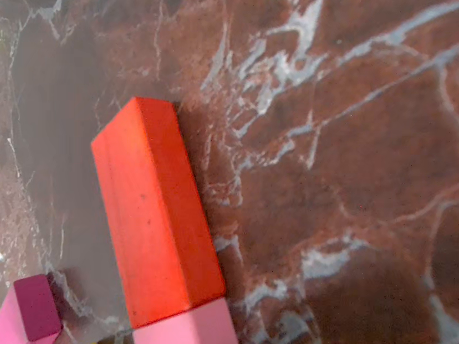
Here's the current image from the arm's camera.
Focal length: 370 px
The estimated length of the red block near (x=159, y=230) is 6 centimetres.
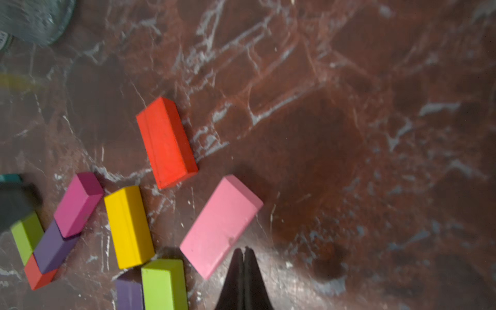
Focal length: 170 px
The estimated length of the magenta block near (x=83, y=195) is 6 centimetres.
